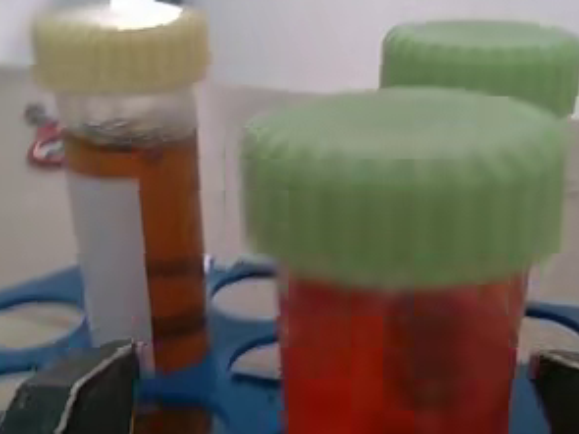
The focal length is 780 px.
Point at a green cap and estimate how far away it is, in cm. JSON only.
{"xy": [391, 187], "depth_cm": 7.3}
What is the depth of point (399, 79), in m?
0.132
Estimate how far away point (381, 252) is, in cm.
7.6
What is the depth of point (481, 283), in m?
0.078
